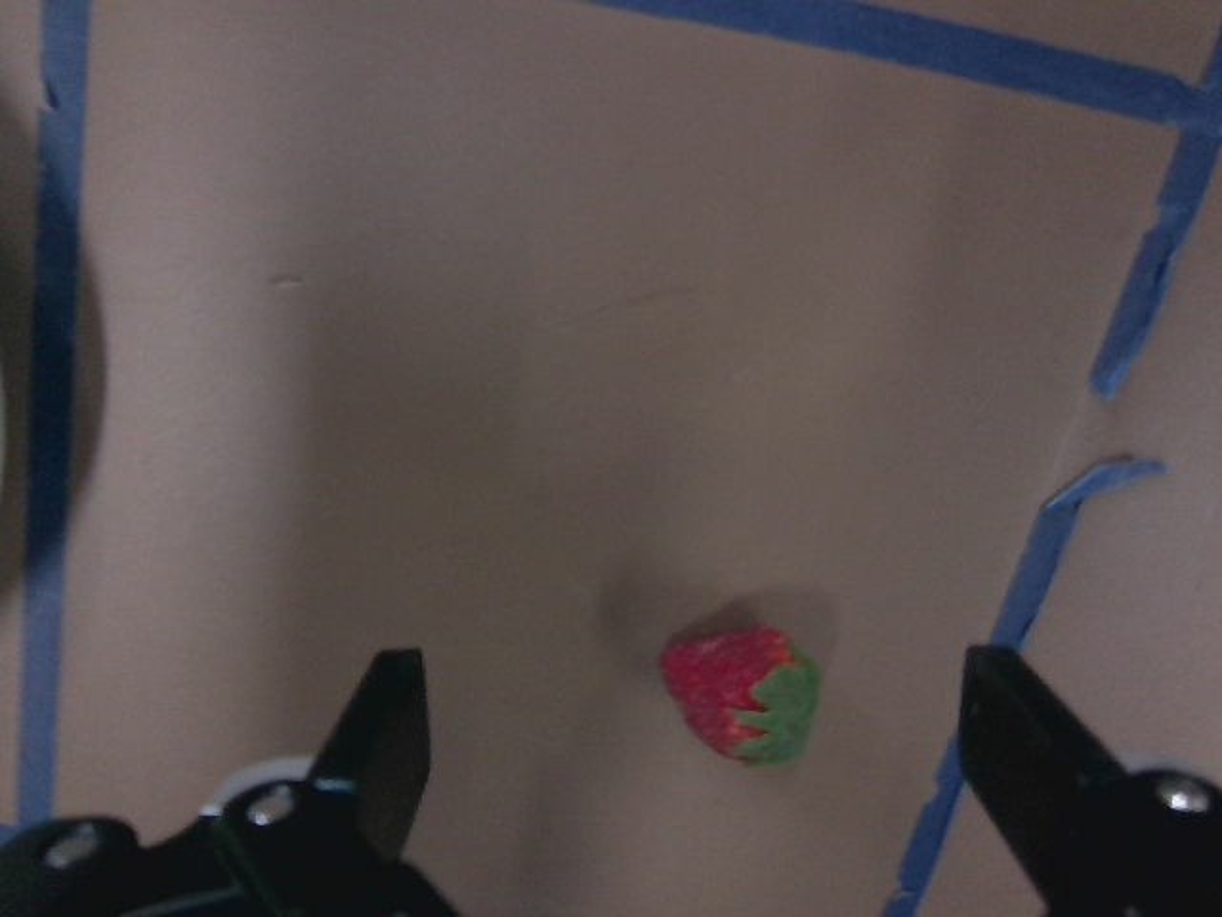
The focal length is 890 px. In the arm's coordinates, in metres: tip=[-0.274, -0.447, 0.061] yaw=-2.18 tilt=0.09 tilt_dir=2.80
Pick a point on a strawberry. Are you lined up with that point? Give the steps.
Strawberry: pixel (745, 688)
Spot straight below the gripper: (673, 544)
Gap right in the image: about 0.015 m
Gap up in the image: about -0.023 m
Image right, in the arm's axes = (cos(yaw), sin(yaw)) = (cos(-2.18), sin(-2.18)) = (-0.572, -0.820)
Image up, in the arm's axes = (-sin(yaw), cos(yaw)) = (0.820, -0.572)
Move = gap right * image right + gap up * image up = 0.015 * (-0.572, -0.820) + (-0.023) * (0.820, -0.572) = (-0.027, 0.001) m
Target = tip + move = (-0.274, -0.447) + (-0.027, 0.001) = (-0.301, -0.446) m
Length of the move = sqrt((-0.027)^2 + 0.001^2) = 0.027 m
Lined up (within 0.02 m)? 0.027 >= 0.02, so no
